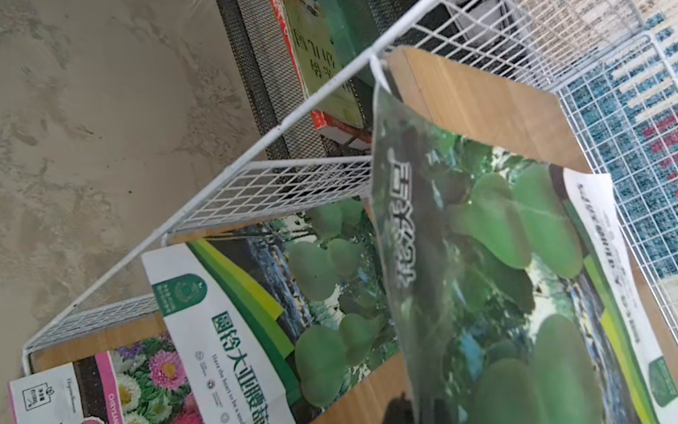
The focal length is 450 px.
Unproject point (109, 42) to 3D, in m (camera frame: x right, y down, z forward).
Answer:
(-0.271, -0.194, 0.593)

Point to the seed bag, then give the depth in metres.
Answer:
(507,288), 0.130 metres

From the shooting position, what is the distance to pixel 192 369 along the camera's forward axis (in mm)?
244

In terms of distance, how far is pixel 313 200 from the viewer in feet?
1.122

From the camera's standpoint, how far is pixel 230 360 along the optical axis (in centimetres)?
25.6

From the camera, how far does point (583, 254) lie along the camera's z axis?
16.8cm

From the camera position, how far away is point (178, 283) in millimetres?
258

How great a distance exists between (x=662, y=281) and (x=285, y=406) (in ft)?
1.175

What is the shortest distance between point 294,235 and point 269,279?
0.039 m

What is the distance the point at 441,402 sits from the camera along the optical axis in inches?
3.69

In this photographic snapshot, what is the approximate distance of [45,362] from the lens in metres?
0.430

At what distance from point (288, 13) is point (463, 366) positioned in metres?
0.433

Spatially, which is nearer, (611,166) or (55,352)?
(611,166)

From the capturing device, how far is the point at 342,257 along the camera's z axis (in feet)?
1.110

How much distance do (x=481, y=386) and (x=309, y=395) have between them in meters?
0.184

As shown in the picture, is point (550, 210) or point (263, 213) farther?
point (263, 213)

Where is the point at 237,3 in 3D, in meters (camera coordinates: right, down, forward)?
(-0.142, -0.285, 0.673)

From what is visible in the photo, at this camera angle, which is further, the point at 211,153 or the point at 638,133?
the point at 211,153
